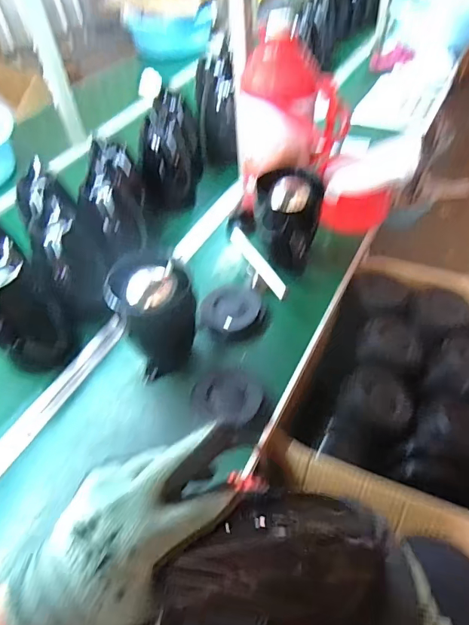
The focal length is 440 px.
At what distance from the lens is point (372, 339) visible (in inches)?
33.03

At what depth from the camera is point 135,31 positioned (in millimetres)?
1814

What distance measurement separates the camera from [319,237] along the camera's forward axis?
3.619 ft

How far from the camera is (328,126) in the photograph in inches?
35.98

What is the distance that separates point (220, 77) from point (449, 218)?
1.377 meters

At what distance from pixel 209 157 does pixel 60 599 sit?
1.155 meters

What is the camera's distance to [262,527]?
1.479 ft

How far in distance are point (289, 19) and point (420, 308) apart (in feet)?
1.998

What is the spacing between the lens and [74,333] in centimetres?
81.4

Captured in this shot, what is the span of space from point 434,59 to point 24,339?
1.731 metres

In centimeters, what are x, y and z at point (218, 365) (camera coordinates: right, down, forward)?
(-2.8, 9.3, 77.1)

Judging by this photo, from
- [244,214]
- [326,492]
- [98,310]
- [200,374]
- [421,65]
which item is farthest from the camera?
[421,65]

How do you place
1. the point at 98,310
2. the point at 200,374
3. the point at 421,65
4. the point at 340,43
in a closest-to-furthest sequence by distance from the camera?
the point at 200,374, the point at 98,310, the point at 421,65, the point at 340,43

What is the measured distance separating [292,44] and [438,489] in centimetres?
82.0

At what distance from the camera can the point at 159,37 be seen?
1.847 m

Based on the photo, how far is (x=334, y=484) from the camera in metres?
0.678

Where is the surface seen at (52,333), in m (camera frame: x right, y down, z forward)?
(-0.327, 0.039, 0.797)

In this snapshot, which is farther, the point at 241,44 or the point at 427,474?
the point at 241,44

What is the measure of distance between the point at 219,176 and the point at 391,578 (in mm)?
1077

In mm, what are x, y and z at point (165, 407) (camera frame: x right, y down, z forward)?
(-112, 155, 720)

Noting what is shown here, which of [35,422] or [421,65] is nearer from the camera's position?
[35,422]

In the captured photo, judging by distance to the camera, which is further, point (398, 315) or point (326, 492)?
point (398, 315)

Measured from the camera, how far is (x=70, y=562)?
10.05 inches
